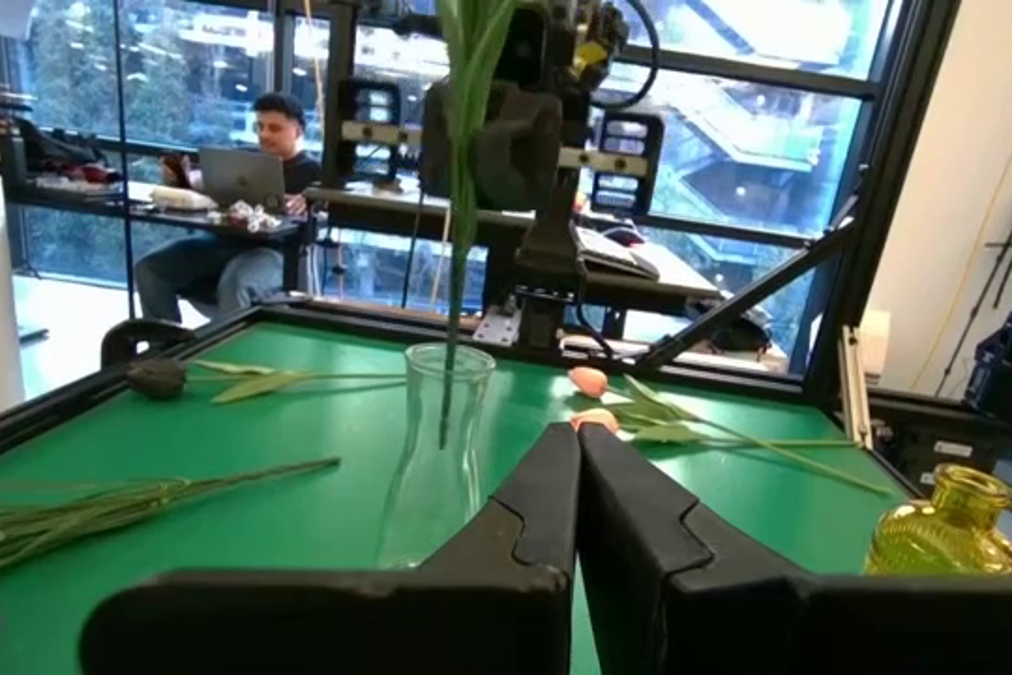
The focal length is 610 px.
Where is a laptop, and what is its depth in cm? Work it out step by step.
Position in the image: (240, 171)
Endpoints: (202, 176), (284, 184)
Apparent span = sqrt((284 - 202)^2 + (184 - 176)^2) = 82 px
Real span ≈ 30.1 cm
Distance from the camera = focal length * real span / apparent span = 610 * 30.1 / 82 = 223.9 cm
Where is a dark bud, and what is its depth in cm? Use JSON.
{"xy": [156, 377], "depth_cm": 54.3}
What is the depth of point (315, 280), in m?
2.594
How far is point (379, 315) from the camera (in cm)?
83.4
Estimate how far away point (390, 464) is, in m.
0.508
